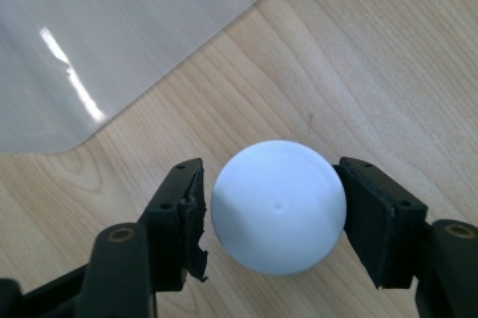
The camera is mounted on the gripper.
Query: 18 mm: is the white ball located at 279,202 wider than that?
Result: yes
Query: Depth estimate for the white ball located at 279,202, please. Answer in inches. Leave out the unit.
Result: 3.3
